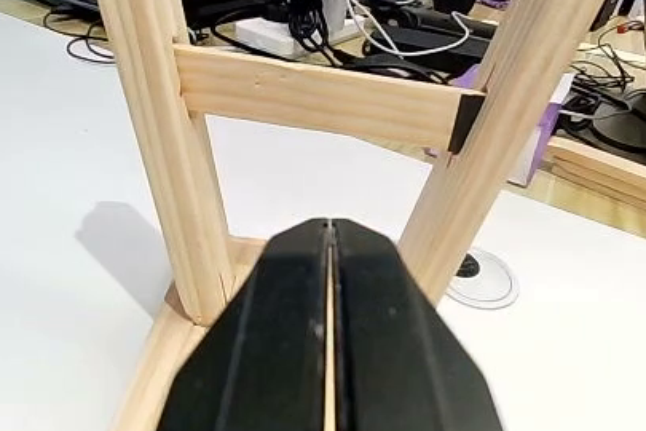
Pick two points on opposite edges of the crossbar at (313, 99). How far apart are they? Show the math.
Physical span ≈ 10.2 cm
Opposite edges: (180, 78), (453, 121)
Apparent span = √((453 - 180)² + (121 - 78)²) = 276 px
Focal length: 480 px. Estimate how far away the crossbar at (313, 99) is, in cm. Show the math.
Depth = focal length × physical span / apparent span = 480 × 10.2 / 276 = 17.7 cm
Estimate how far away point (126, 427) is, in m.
0.200
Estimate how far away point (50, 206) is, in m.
0.313
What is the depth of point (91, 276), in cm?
27.1
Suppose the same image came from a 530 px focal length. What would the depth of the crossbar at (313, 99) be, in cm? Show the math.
Depth = focal length × physical span / apparent span = 530 × 10.2 / 276 = 19.6 cm
